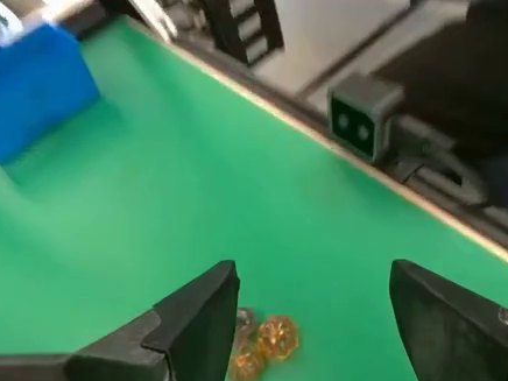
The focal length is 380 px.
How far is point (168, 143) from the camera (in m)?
0.335
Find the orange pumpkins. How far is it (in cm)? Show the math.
Location: (265, 343)
Edge pixels: (279, 315), (279, 360)
Size in the image = 360 − 315 = 45 px
Physical size ≈ 2.4 cm
Distance = focal length × physical size ÷ size in the image = 380 × 2.4 ÷ 45 = 20.3 cm
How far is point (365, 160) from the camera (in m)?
0.261
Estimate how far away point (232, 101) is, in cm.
34.6
